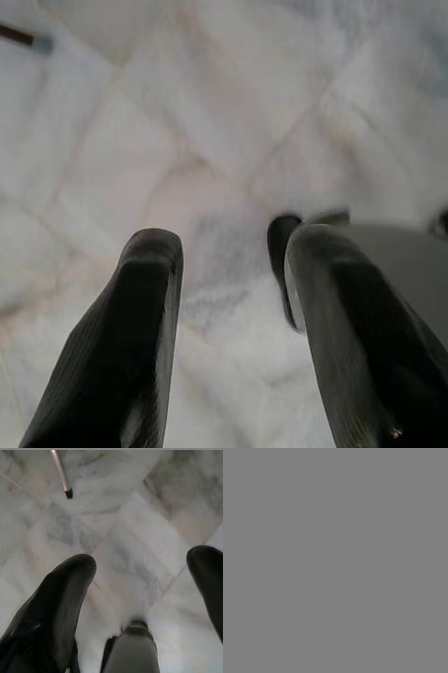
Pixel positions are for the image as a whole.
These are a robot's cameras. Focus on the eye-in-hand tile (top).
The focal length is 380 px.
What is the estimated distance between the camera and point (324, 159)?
1.992 ft

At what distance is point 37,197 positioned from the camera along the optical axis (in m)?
0.640

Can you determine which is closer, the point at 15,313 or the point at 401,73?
the point at 401,73

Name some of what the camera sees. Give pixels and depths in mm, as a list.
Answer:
- marble floor (144, 140): 616 mm

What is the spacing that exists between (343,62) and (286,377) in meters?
0.525

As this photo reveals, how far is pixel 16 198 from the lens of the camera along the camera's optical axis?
25.32 inches

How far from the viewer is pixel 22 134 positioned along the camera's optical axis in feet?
2.064

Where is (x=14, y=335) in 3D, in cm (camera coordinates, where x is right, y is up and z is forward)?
(-38.1, -20.3, 67.1)

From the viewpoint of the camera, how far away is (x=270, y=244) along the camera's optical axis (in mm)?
621

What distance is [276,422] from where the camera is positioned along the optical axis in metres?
0.662

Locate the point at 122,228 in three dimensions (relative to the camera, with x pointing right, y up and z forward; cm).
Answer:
(-17.2, -0.9, 63.8)

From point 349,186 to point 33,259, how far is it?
1.812 feet

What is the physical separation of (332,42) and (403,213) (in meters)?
0.290

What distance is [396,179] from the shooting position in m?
0.606

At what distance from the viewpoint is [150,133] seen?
0.614m

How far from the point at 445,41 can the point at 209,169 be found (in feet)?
1.328
